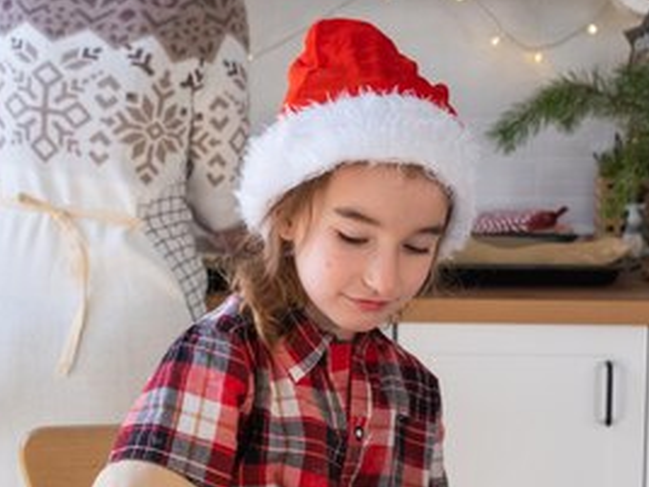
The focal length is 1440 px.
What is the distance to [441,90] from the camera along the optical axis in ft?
4.70

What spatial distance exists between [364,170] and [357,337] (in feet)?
0.60

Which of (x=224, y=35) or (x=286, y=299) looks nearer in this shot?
(x=286, y=299)

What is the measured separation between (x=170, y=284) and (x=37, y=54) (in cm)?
36

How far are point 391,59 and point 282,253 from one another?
0.72 feet

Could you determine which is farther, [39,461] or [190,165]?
[190,165]

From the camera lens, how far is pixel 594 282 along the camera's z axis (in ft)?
8.06

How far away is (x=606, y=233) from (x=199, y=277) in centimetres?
95

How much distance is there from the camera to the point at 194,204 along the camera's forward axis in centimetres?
212

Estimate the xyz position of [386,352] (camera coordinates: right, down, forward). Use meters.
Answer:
(0.06, 0.11, 1.49)

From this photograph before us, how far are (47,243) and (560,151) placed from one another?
4.13 ft

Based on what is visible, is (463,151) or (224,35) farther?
(224,35)

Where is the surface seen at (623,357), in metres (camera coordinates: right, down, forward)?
(0.50, 0.19, 2.39)

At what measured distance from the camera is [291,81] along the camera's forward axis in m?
1.47

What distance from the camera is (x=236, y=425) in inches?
52.7

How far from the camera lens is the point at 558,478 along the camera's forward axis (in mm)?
2430

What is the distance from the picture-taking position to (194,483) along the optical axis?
129 cm

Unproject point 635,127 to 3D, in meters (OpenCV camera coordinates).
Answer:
(0.54, -0.20, 2.50)

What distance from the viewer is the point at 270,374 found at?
1.39 meters

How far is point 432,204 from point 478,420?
1108mm

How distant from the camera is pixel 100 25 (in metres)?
1.96
